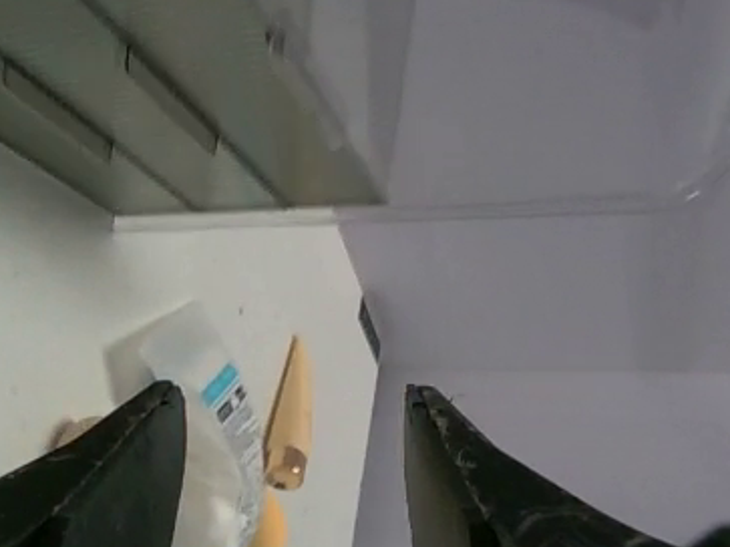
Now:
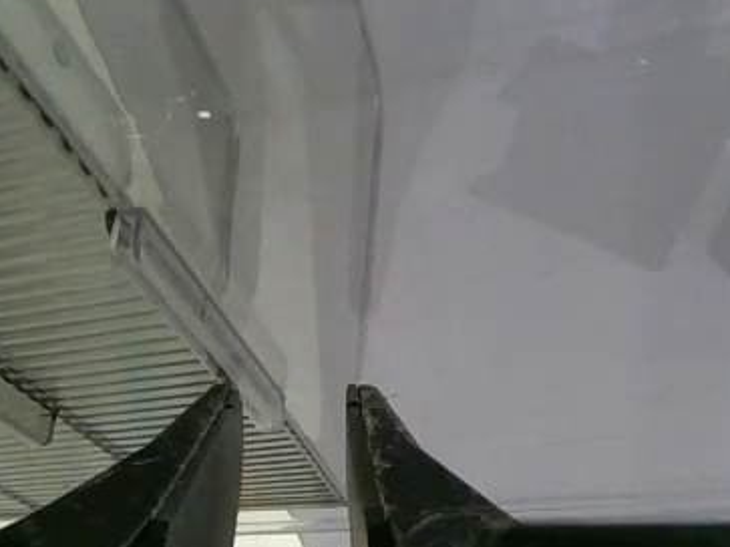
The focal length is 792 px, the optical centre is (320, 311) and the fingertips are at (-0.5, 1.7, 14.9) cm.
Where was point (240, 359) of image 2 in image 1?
[319, 108]
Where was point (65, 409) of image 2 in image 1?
[222, 133]
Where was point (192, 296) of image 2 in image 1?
[301, 71]
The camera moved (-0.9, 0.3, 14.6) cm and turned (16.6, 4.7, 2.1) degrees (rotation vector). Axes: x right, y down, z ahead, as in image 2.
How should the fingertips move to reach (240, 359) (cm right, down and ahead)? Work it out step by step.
In image 1: (319, 108)
Lens distortion: small
With the camera's turn undone = (319, 108) rotated by (-16.6, -4.7, -2.1) degrees = (251, 343)
Disparity in y = 343 - 359 = -16 px
Pixels from centre = 343 - 311 = 32 px
Depth = (focal length * move down - pixels from centre * move ahead) / disparity = (792 * 0.3 - 32 * 14.6) / (-16) = (237.6 - 467.2) / (-16) = -229.6 / (-16) = 14.3 cm
Right of the camera = (x - centre x) * depth / focal length = (240 - 320) * 14.3 / 792 = -1.4 cm
Down from the camera = (y - centre y) * depth / focal length = (359 - 311) * 14.3 / 792 = 0.9 cm
Offset = (right, down, depth) - fingertips = (-1.4, 0.9, 14.3) - (-0.5, 1.7, 14.9) = (-0.9, -0.8, -0.6) cm
Between the fingers? maybe
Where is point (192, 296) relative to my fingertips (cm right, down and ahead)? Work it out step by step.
In image 1: (301, 71)
Lens distortion: small
With the camera's turn undone = (301, 71) rotated by (-16.6, -4.7, -2.1) degrees = (233, 309)
Disparity in x = 233 - 192 = 41 px
Pixels from centre = 233 - 320 = -87 px
Depth = (focal length * move right - pixels from centre * move ahead) / disparity = (792 * (-0.9) - (-87) * 14.6) / 41 = (-712.8 - (-1270.2)) / 41 = 557.4 / 41 = 13.6 cm
Right of the camera = (x - centre x) * depth / focal length = (192 - 320) * 13.6 / 792 = -2.2 cm
Down from the camera = (y - centre y) * depth / focal length = (296 - 311) * 13.6 / 792 = -0.3 cm
Offset = (right, down, depth) - fingertips = (-2.2, -0.3, 13.6) - (-0.5, 1.7, 14.9) = (-1.7, -2.0, -1.3) cm
Between the fingers? no
